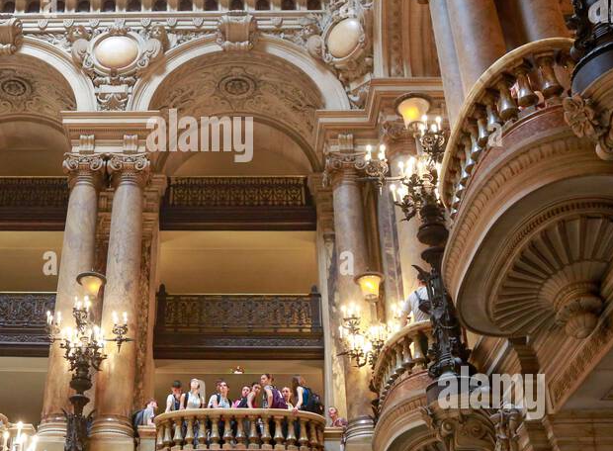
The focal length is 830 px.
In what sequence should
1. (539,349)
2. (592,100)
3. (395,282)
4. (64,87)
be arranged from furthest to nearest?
(64,87), (395,282), (539,349), (592,100)

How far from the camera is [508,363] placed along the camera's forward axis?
7.21 m

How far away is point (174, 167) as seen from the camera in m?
16.7

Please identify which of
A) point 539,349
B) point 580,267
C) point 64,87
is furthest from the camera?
point 64,87

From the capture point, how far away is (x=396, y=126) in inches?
475

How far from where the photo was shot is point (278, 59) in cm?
1472

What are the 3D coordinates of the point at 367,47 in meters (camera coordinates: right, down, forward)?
(0.99, -2.97, 13.89)

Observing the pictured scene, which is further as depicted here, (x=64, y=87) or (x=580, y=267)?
(x=64, y=87)

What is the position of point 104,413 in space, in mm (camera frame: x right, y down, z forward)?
(-2770, 2575, 11183)

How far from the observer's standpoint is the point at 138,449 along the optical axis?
36.5 ft

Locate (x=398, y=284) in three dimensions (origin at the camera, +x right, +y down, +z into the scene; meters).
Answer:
(1.28, 0.83, 12.11)

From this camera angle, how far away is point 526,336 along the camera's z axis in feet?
22.4

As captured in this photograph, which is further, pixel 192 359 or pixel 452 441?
pixel 192 359

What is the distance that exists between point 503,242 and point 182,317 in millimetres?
9656

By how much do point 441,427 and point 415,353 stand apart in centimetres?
134

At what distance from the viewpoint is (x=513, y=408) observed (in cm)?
692

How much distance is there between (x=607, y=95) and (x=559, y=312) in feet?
7.52

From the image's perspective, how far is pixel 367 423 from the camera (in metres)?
11.2

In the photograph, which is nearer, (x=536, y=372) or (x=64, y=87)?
(x=536, y=372)

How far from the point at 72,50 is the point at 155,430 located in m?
7.11

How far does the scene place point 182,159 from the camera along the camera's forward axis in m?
16.8

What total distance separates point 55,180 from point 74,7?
3346 millimetres

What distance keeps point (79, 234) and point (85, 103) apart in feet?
8.45
